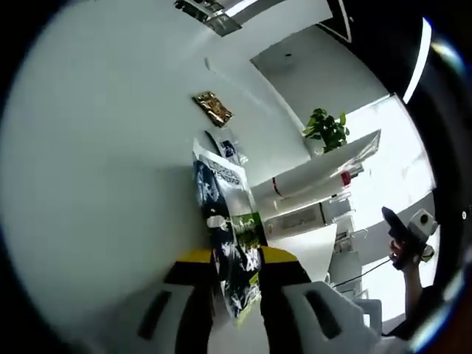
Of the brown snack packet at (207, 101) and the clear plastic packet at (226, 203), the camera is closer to the clear plastic packet.
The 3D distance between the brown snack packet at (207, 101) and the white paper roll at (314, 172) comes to 18.0cm.
